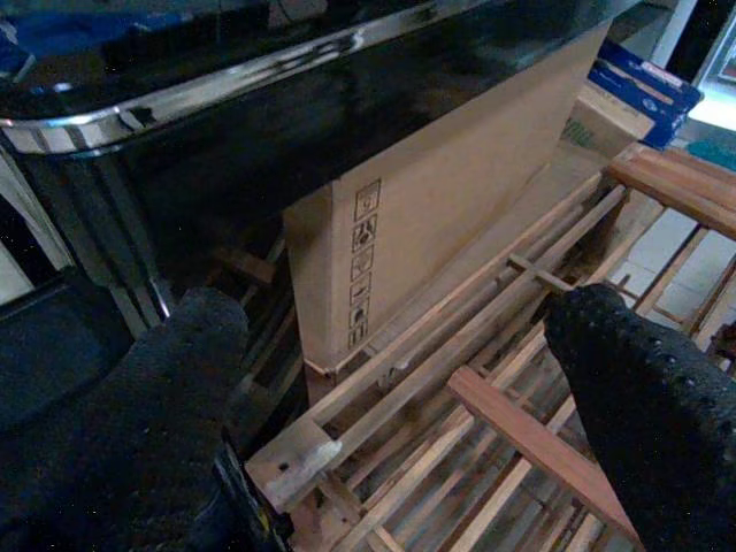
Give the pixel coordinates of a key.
not visible
How far from the camera would you say point (378, 248) is (centimeters)?
33.3 cm
How far off is point (580, 184) from whoever took this picture (centimeters)?
51.9 cm
What's the depth to the cardboard box at (449, 220) (centimeters)?
41.0 cm
